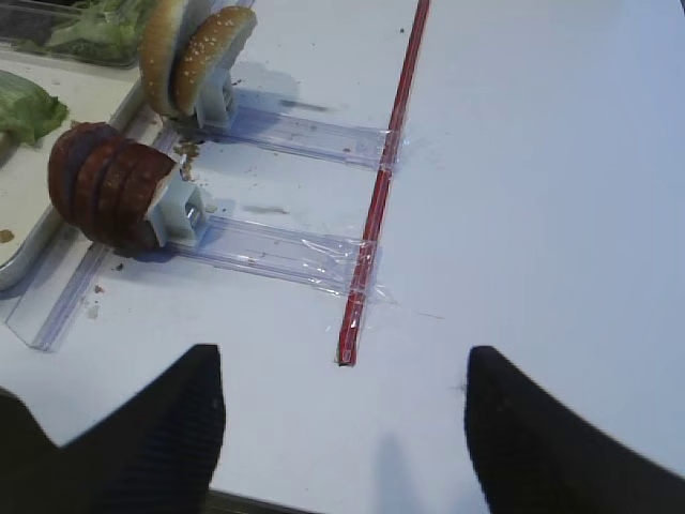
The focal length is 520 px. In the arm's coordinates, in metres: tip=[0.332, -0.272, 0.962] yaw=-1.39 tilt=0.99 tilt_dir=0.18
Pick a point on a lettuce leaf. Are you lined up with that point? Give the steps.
Lettuce leaf: pixel (32, 112)
Where the gripper would land if it went straight down: (337, 504)
Offset right in the picture ≈ -0.221 m
Offset up in the picture ≈ 0.249 m
Picture right, in the arm's axes = (cos(yaw), sin(yaw)) = (cos(-1.39), sin(-1.39)) = (0.180, -0.984)
Picture up, in the arm's axes = (-sin(yaw), cos(yaw)) = (0.984, 0.180)
Move = offset right · picture right + offset up · picture up = -0.221 · (0.180, -0.984) + 0.249 · (0.984, 0.180) = (0.205, 0.262) m
Target = tip + move = (0.332, -0.272) + (0.205, 0.262) = (0.537, -0.010) m
Distance to move = √(0.205² + 0.262²) = 0.333 m
Lined up (within 0.02 m)? 0.333 ≥ 0.02, so no
